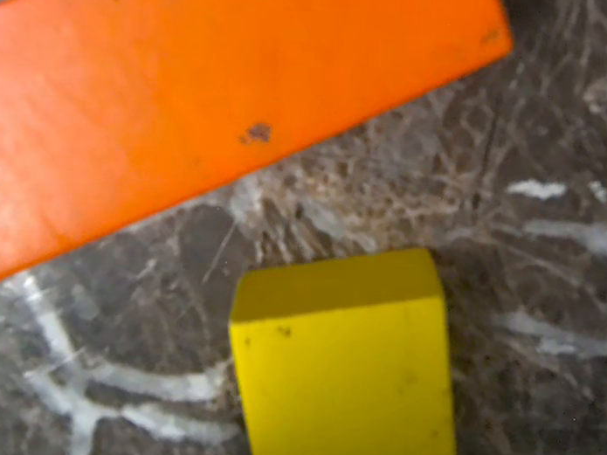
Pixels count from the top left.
Find the distance between the long orange block at (136,53) and the camera. (Unit: cm) Just the number.
6.8
Tell me the distance between the camera and the surface at (185,313). (Unit: cm) Just the number.
9.8
What distance is the short yellow block at (348,436) from the camera at (cm)? Just the number.
8.8
What's the distance between the short yellow block at (348,436) and the long orange block at (136,53) (cm)? Just the number.
5.7
I'd like the distance from the camera to the surface at (331,395). (Unit: cm) Just the number.
8.5
What distance is the surface at (192,294) from the camera at (cm)? Just the number.
9.7
What's the camera's distance to the surface at (283,113) (cm)? Just the number.
7.1
Depth of the surface at (290,250) from the viewer (cm)? Just the number.
9.4
